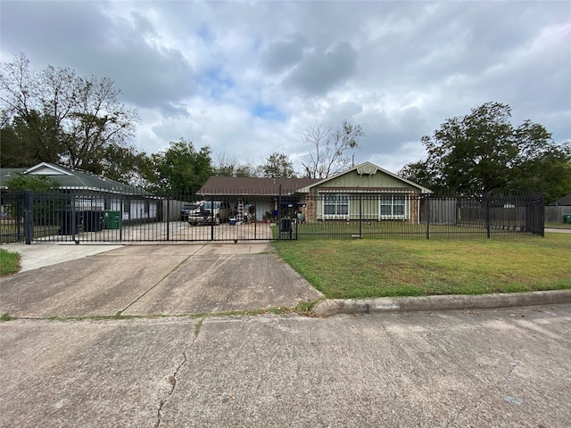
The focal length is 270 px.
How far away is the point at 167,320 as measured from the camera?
3.82 meters

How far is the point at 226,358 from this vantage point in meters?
2.87

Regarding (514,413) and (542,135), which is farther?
(542,135)

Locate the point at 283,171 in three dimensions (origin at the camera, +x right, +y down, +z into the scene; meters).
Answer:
(-0.36, -6.76, 43.81)

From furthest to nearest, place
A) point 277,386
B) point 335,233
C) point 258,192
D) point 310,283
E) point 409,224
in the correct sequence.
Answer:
point 258,192
point 409,224
point 335,233
point 310,283
point 277,386

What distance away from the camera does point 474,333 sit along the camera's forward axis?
11.4ft

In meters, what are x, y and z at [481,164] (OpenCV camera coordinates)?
(20.56, -5.20, 28.84)

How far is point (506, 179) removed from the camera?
2864 cm

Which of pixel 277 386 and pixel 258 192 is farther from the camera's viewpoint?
pixel 258 192

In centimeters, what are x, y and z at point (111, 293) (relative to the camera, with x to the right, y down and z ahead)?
(-309, 142, 490)

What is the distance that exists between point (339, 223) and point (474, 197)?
665cm

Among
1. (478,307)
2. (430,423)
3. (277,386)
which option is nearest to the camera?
(430,423)

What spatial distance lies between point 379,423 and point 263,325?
1.92m

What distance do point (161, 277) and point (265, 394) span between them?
4.35 meters

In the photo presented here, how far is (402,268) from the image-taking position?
6051 mm

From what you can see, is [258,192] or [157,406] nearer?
[157,406]

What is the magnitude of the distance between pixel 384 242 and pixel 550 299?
5823mm

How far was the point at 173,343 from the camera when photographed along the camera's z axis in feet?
10.4

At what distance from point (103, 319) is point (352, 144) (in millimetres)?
35163

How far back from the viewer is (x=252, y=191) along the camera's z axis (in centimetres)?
2536

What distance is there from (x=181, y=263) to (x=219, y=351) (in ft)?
15.6

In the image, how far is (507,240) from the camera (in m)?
11.4

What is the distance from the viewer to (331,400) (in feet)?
7.37
